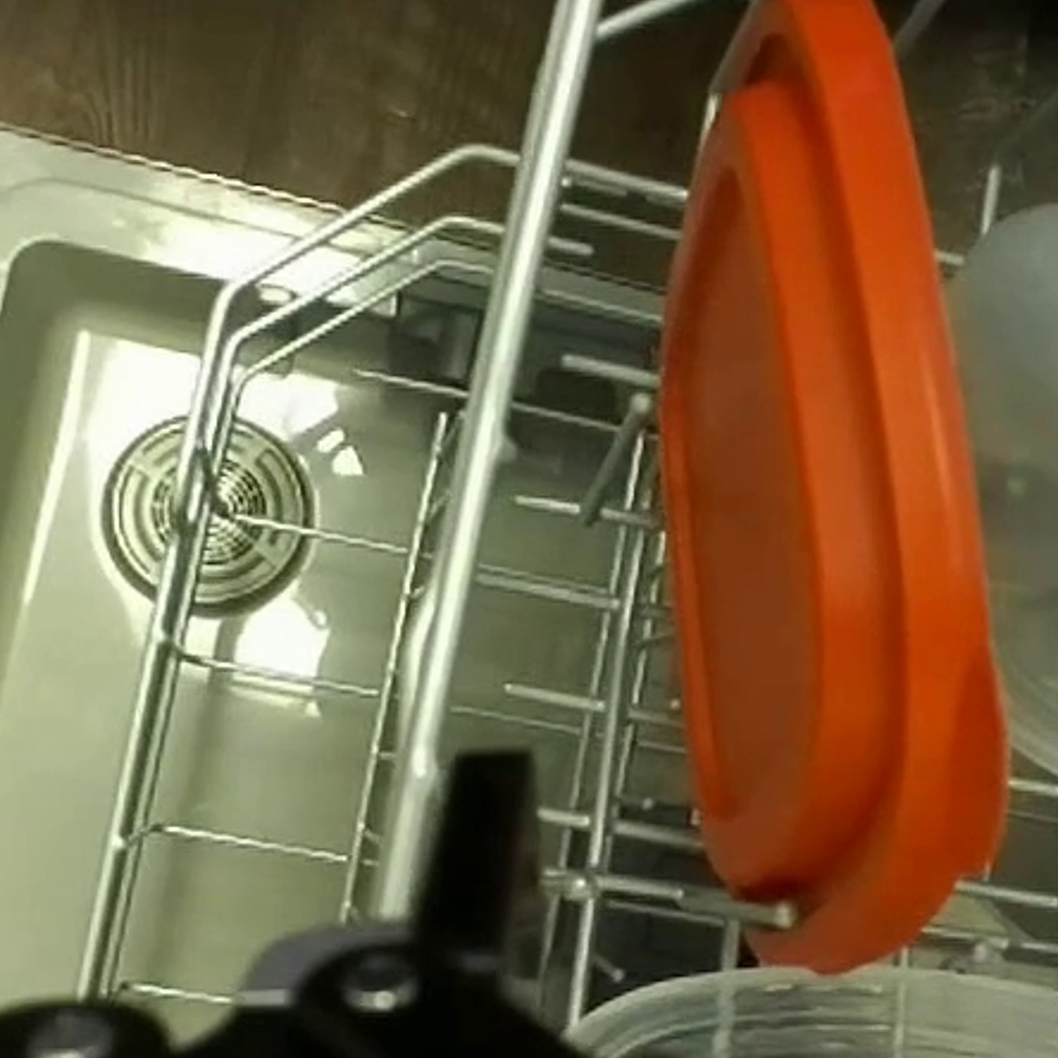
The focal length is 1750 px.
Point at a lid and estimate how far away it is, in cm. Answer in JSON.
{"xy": [816, 446], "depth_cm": 24.9}
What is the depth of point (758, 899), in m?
0.322
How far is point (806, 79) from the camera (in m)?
0.270
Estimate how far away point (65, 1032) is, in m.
0.107
